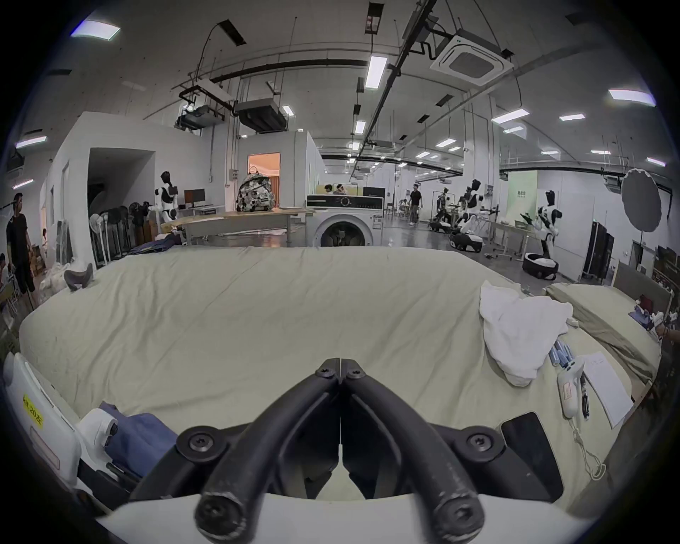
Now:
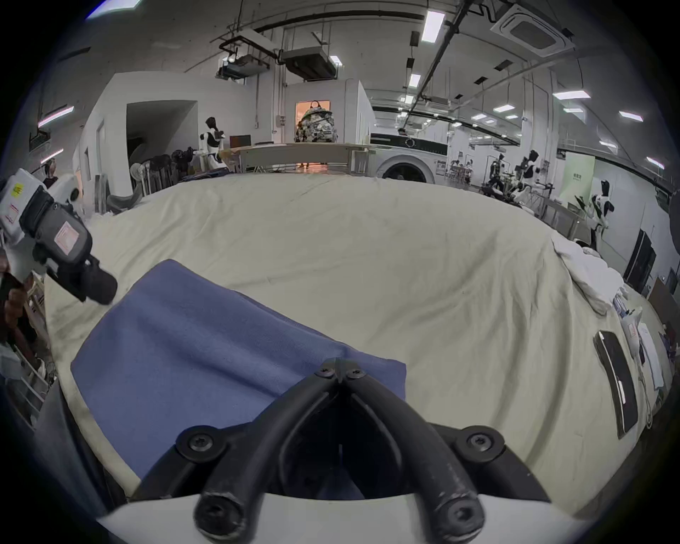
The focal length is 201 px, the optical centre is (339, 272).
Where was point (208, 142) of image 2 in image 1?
[162, 198]
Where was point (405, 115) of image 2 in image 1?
[353, 161]
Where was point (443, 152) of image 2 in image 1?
[378, 206]
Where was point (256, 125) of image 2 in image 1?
[210, 179]
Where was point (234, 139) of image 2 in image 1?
[188, 193]
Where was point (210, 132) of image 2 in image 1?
[165, 187]
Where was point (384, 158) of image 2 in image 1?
[321, 219]
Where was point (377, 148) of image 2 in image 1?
[313, 211]
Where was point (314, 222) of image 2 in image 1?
[220, 337]
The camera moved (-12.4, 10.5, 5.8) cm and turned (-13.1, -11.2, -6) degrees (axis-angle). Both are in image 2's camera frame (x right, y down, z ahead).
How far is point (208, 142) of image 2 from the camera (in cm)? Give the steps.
In image 1: (162, 198)
Lens distortion: too large to triangulate
Depth ≈ 265.7 cm
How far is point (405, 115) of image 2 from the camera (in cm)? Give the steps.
In image 1: (353, 161)
Lens distortion: too large to triangulate
Depth ≈ 586.2 cm
